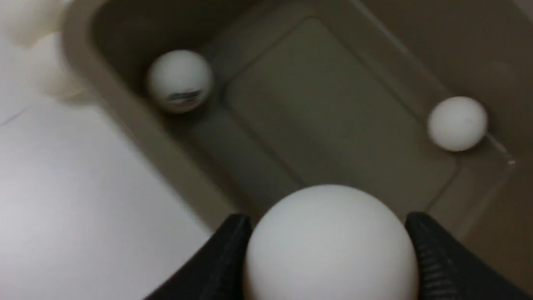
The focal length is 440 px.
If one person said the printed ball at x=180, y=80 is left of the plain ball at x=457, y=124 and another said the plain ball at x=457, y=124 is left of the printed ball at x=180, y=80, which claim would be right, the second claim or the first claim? the first claim
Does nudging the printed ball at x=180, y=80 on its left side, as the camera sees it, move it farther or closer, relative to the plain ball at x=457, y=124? closer
